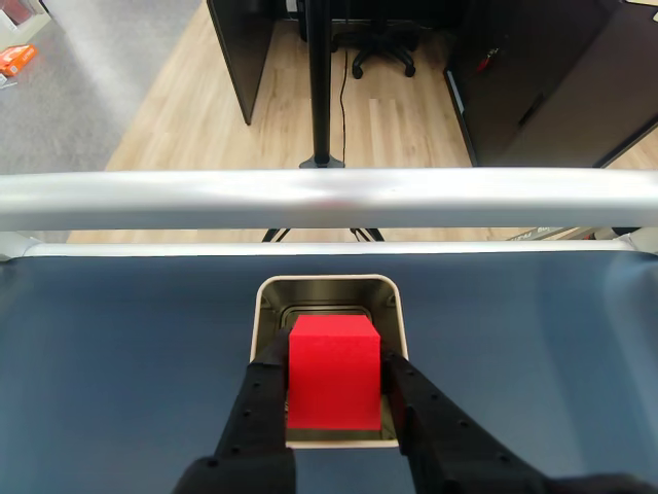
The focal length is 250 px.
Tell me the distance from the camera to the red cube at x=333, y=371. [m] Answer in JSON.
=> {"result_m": 0.1}
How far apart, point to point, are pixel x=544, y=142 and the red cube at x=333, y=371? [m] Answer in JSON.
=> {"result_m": 1.4}
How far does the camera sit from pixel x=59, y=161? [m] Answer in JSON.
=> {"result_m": 1.5}
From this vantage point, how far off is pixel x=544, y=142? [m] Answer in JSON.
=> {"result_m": 1.0}
